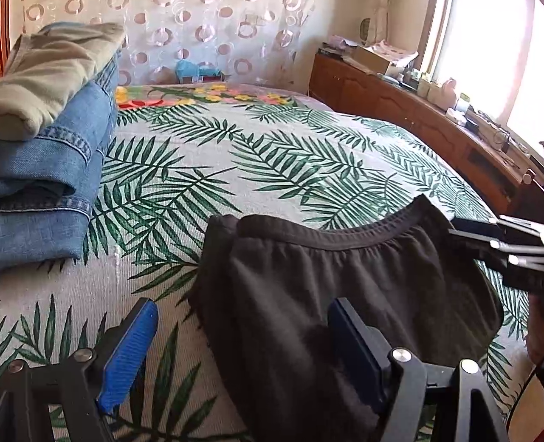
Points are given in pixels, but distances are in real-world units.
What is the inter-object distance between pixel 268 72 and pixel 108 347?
6.977ft

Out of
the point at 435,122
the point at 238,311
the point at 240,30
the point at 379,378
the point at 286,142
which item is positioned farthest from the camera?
the point at 240,30

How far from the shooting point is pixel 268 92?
1281mm

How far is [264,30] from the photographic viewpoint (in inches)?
62.26

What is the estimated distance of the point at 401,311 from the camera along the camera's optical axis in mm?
138

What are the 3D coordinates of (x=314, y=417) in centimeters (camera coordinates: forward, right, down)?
(8.5, 2.0, 7.9)

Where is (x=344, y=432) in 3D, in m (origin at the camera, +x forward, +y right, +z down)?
(0.079, 0.033, 0.085)

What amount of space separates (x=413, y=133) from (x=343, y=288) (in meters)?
1.499

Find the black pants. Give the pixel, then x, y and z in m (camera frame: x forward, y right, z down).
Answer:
(334,290), at (0.133, 0.033, 0.036)

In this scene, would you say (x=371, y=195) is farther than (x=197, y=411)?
Yes

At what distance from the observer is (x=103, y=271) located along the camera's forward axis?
0.127 meters

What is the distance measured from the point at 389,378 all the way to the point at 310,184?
184 mm

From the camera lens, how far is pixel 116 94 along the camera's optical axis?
949mm

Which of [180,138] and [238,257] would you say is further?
[180,138]

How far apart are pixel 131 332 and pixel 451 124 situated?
1500 millimetres

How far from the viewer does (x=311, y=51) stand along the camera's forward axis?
1839 mm

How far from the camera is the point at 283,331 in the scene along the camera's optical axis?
10.6 centimetres

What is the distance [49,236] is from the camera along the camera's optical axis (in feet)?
0.354
